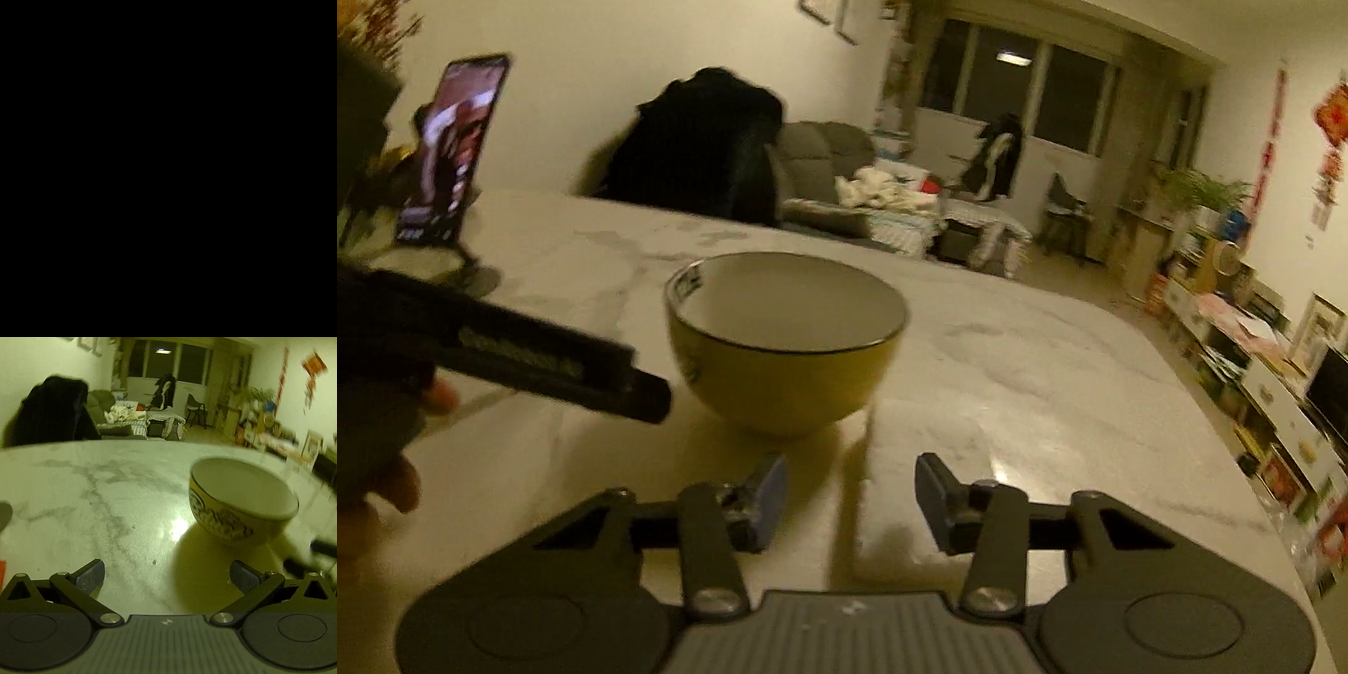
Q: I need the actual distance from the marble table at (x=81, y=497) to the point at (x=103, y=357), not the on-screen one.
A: About 11.8 feet
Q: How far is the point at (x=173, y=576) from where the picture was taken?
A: About 0.6 feet
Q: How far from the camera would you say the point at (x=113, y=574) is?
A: About 0.5 feet
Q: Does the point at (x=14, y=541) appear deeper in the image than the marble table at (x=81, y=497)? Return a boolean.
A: False
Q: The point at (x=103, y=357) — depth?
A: About 8.2 feet
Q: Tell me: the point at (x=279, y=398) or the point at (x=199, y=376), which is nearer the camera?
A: The point at (x=279, y=398)
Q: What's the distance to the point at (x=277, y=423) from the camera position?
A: About 8.4 feet
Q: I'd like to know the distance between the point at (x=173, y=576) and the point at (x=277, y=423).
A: About 10.8 feet
